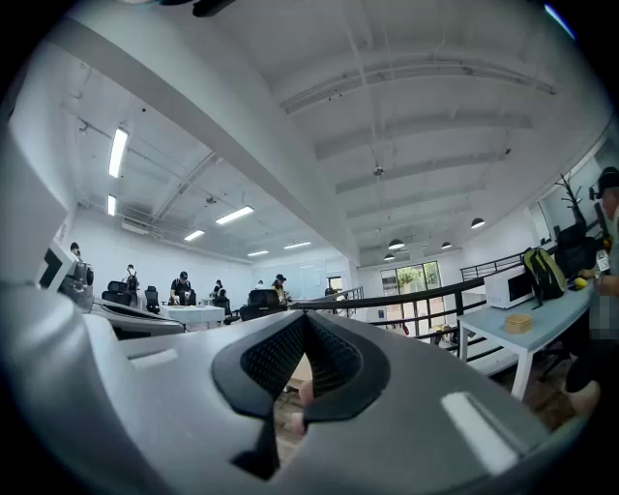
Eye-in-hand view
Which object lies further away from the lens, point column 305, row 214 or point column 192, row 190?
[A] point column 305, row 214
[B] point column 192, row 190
[B]
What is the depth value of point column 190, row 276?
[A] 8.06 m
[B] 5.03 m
[B]
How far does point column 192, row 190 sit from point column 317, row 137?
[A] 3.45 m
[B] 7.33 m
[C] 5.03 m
[A]
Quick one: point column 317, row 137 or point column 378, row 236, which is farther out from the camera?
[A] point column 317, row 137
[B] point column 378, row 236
[B]
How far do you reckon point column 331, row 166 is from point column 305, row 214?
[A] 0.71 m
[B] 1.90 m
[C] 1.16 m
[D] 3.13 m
[B]
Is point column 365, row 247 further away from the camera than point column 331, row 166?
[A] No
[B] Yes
[B]
